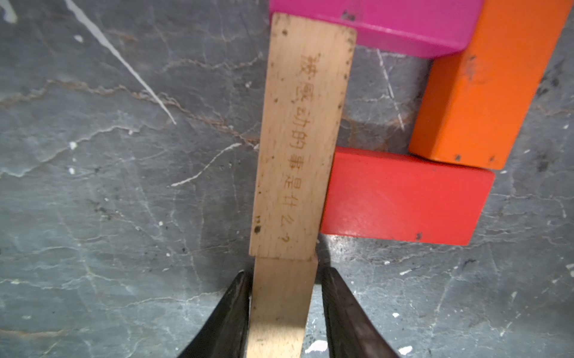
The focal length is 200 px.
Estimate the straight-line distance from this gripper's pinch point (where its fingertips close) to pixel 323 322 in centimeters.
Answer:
3.2

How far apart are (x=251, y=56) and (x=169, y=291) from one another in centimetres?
10.2

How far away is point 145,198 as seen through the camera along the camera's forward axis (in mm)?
81

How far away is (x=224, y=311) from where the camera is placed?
67 mm

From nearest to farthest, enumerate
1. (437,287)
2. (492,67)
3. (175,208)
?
1. (492,67)
2. (175,208)
3. (437,287)

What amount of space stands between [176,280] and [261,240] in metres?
0.052

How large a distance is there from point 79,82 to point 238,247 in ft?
0.264

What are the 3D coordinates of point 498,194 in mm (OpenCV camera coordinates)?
(96, 10, 91)

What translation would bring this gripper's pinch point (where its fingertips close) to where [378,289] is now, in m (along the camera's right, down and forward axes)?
(0.046, 0.005, 0.006)

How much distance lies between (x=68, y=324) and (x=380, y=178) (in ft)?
0.501

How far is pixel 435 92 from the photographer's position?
0.071 metres

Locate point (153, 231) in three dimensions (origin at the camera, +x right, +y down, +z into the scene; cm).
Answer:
(-5.6, 2.4, 8.5)

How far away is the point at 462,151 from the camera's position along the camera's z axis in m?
0.068

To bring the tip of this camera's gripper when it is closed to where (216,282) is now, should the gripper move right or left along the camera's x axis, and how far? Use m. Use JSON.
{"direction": "left", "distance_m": 0.033}

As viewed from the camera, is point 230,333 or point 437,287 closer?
point 230,333

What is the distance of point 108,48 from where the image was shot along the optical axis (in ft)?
0.217

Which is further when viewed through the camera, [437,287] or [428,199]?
[437,287]

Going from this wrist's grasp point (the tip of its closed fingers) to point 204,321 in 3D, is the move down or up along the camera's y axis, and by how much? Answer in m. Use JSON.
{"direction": "down", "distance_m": 0.019}

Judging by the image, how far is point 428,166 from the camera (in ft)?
0.224

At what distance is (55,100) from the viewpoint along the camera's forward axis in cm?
6.9

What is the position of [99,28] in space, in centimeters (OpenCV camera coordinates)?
(-6.0, -4.3, 6.4)

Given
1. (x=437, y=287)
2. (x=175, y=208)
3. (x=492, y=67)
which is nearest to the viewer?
(x=492, y=67)

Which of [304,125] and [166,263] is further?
[166,263]

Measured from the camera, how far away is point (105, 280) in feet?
0.295

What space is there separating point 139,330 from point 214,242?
6.1 cm

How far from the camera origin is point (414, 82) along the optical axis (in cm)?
7.5
